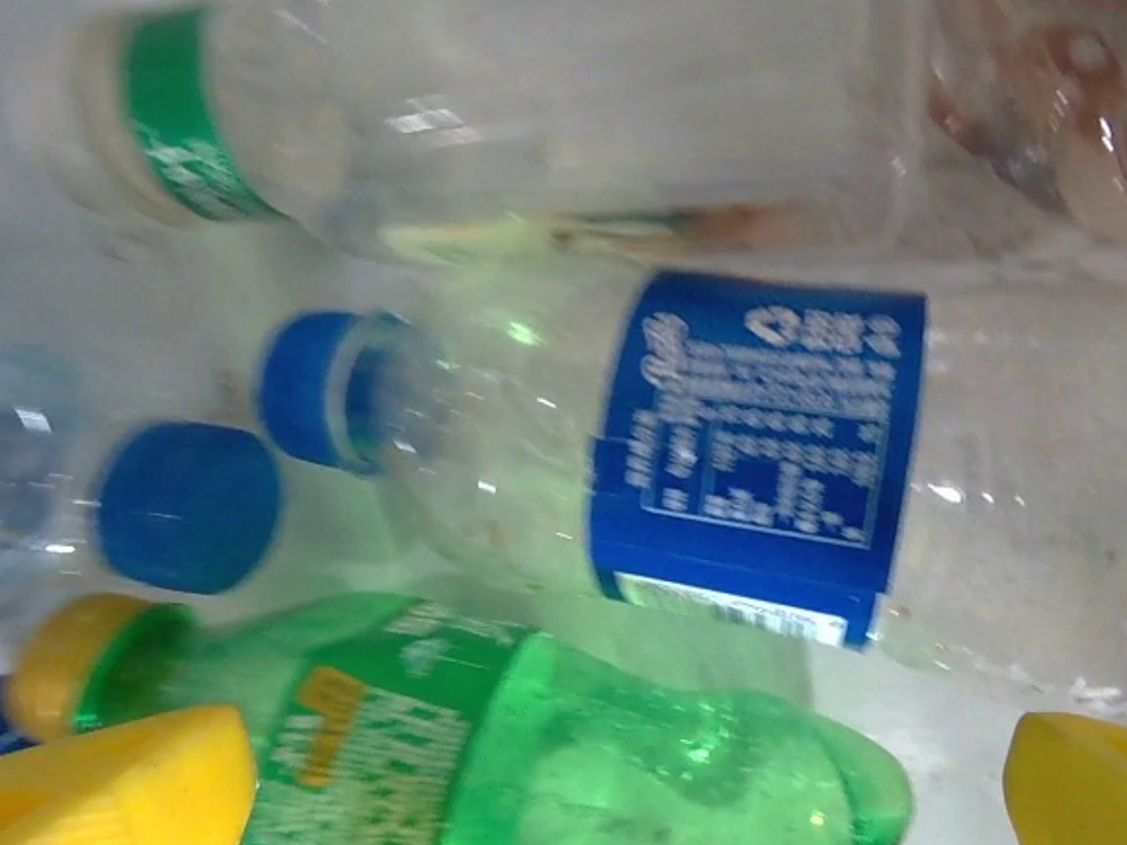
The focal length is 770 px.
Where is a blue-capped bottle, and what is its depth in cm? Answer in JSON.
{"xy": [762, 451], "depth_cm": 10.1}
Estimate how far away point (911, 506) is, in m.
0.097
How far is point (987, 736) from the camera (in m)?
0.153
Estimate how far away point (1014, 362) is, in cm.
10.1
